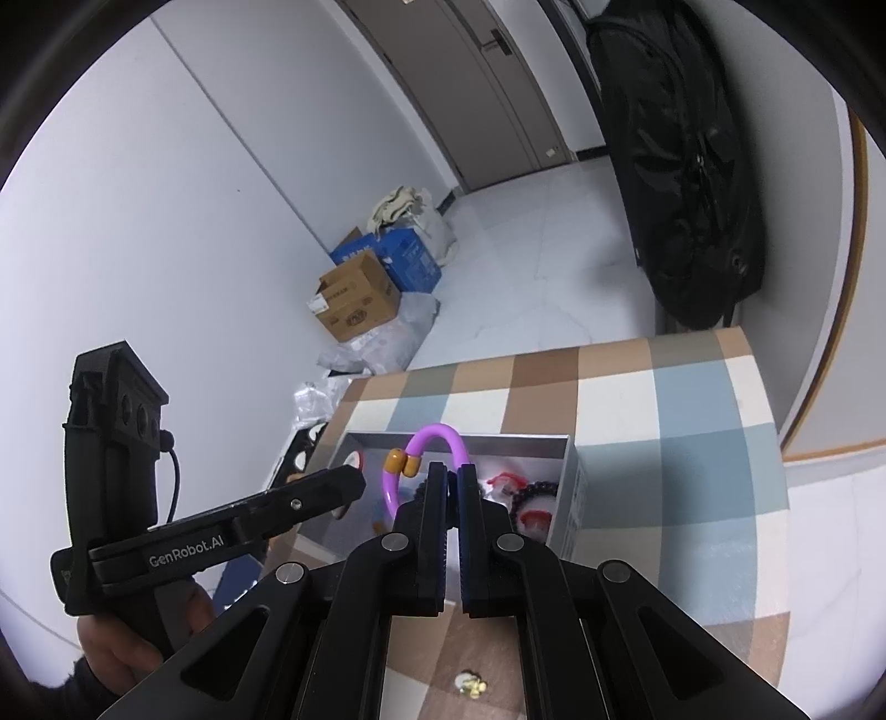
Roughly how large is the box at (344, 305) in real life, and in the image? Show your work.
Physical size ≈ 29.4 cm
Opposite edges: (320, 322), (388, 276)
Size in the image = √((388 − 320)² + (322 − 276)²) = 82 px
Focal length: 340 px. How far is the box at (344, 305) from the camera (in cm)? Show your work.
Depth = focal length × physical size ÷ size in the image = 340 × 29.4 ÷ 82 = 121.9 cm
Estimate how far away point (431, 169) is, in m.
2.07
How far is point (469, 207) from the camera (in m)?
2.04
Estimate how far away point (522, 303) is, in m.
1.10
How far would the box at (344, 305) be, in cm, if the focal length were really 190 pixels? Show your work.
Depth = focal length × physical size ÷ size in the image = 190 × 29.4 ÷ 82 = 68.1 cm
